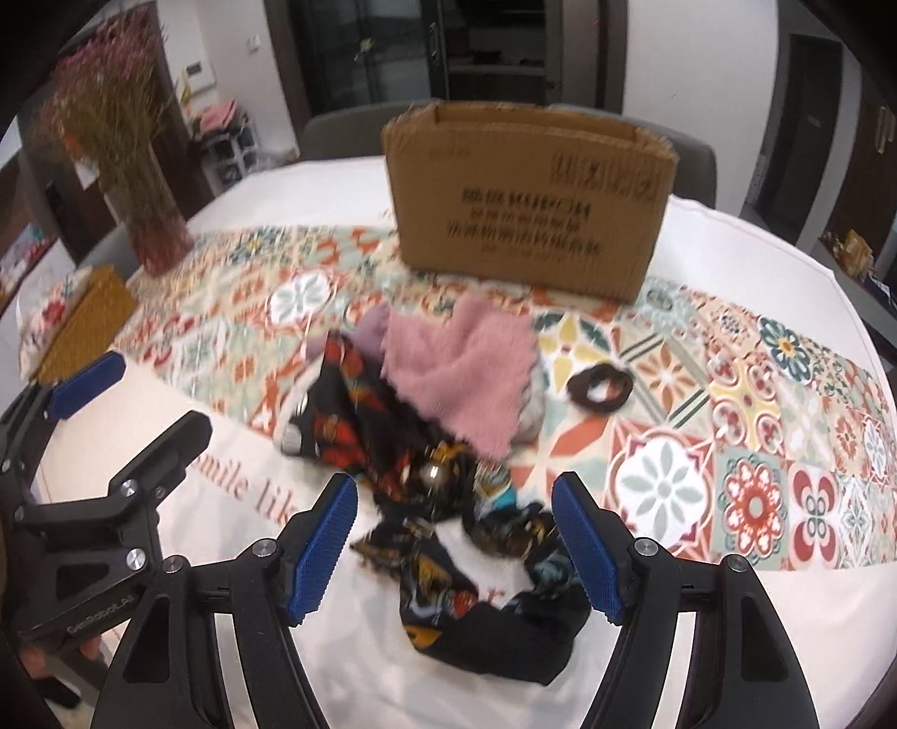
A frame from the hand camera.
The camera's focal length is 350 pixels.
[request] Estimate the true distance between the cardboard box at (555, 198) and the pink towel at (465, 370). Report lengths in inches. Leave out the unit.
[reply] 6.0
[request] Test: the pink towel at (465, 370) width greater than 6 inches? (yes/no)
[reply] No
